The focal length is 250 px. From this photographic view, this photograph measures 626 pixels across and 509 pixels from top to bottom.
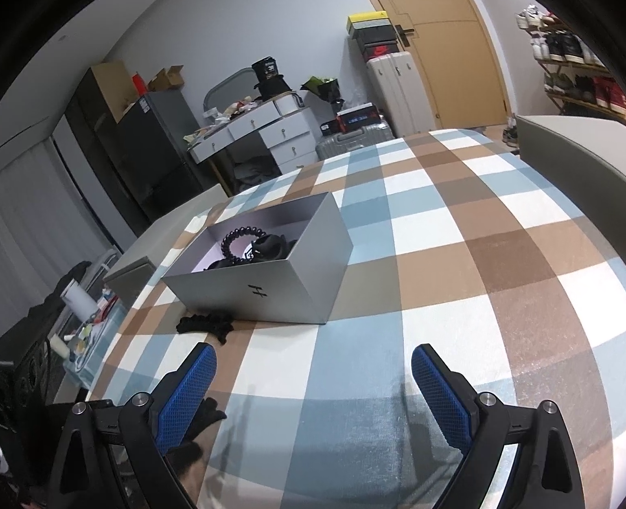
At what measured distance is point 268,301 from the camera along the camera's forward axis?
191 millimetres

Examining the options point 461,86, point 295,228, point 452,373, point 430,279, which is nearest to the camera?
point 452,373

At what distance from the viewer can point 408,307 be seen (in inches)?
6.52

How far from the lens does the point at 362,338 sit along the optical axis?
0.16m

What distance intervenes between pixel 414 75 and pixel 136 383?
5.929ft

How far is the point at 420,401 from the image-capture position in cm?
11.0

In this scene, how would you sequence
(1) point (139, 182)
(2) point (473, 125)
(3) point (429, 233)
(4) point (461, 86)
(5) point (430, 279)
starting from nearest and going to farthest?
(5) point (430, 279), (3) point (429, 233), (4) point (461, 86), (2) point (473, 125), (1) point (139, 182)

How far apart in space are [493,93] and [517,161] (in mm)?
2149

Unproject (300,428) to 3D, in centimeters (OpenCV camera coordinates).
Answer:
(-0.8, 10.4, 12.5)

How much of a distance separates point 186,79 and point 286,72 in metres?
0.99

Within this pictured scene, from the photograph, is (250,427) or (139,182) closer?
(250,427)

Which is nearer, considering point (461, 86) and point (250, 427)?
point (250, 427)

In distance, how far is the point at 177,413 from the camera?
0.06 metres

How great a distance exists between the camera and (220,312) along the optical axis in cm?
23.2

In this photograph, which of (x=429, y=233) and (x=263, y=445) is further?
(x=429, y=233)

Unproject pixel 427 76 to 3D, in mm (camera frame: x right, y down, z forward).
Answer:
(917, -1483, 1521)

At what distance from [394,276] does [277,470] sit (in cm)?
16.5

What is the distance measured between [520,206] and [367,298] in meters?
0.19

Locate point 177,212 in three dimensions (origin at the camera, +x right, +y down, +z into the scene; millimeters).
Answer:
(-438, -144, 723)

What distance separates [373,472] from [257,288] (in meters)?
0.15

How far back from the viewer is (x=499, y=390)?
0.301 feet

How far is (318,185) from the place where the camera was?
45.1 centimetres

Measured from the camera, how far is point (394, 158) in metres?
0.42
